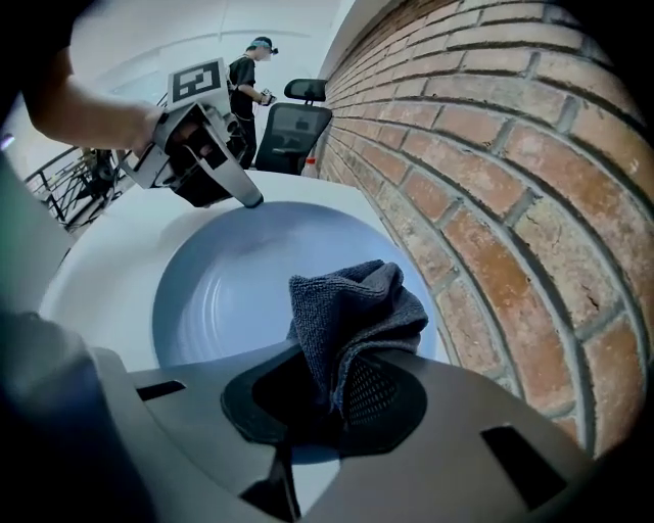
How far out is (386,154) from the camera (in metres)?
0.296

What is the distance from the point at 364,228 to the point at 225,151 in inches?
7.65

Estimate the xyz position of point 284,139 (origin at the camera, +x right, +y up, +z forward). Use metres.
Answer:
(-0.306, 0.890, 0.914)

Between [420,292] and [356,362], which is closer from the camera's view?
[356,362]

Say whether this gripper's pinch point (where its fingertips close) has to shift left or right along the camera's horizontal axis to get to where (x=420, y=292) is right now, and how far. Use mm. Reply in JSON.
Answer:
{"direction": "right", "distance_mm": 117}

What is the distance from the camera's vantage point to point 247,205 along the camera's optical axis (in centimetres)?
17.0

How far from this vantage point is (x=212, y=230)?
0.466 feet

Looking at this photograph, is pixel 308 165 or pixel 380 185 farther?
pixel 308 165

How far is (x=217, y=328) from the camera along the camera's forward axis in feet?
0.375

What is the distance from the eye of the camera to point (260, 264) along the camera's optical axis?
0.169 metres

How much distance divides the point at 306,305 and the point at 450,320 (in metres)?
0.181

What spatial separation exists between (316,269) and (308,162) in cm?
47.3

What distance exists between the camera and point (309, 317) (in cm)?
8.2

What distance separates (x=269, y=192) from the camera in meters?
0.283

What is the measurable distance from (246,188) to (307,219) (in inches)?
3.39

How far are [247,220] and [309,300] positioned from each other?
0.144 meters

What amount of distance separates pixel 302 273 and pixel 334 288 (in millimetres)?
99

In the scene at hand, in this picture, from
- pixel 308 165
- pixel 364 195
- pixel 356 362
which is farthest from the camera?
pixel 308 165

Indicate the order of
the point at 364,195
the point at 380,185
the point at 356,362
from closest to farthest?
the point at 356,362
the point at 380,185
the point at 364,195

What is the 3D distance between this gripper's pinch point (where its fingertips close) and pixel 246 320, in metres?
0.070

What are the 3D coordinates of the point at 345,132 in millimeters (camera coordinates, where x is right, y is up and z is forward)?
(82, 580, 561)

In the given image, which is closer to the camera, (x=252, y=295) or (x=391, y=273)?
(x=391, y=273)

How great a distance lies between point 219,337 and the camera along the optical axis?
0.111m

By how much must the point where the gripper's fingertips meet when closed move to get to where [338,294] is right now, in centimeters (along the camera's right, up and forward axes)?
(1.3, 3.6, -2.3)

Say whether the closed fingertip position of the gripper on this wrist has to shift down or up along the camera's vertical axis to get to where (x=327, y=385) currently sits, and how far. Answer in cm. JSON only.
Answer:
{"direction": "down", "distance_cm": 2.6}

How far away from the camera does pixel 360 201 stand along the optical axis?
350 millimetres

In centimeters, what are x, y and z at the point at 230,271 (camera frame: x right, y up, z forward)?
(-10.4, -0.8, 15.0)
